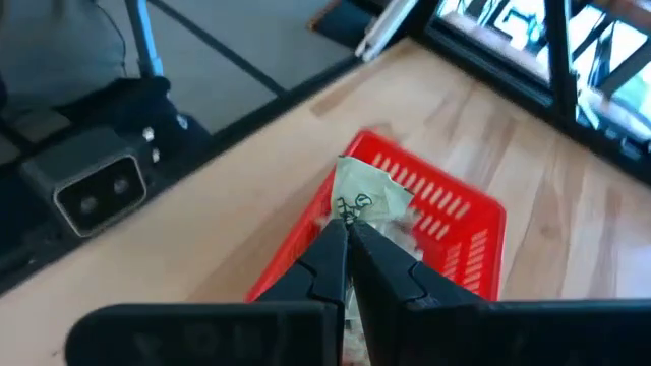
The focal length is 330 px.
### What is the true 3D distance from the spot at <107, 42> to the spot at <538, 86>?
591 mm

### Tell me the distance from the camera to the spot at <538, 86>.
426 mm

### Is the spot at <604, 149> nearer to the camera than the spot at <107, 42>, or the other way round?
the spot at <604, 149>

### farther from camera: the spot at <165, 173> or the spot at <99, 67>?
the spot at <99, 67>

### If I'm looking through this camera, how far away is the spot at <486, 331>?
38 mm

